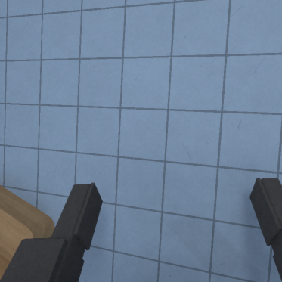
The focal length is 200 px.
How far away does pixel (281, 47) sit from the point where this was shot? Answer in centimeters. No need to be exact. Answer: 14
Quick one: depth of pixel (142, 24)? Answer in centimeters. No need to be exact. Answer: 18
Give me the range from the camera to pixel (106, 215). Answer in centimeters. No need to be exact. Answer: 20
Estimate the camera's range to pixel (31, 17). Answer in centimeters. No need to be exact. Answer: 22
I'd like the distance from the camera to pixel (167, 161). Answer in centimeters. No need to be exact. Answer: 17
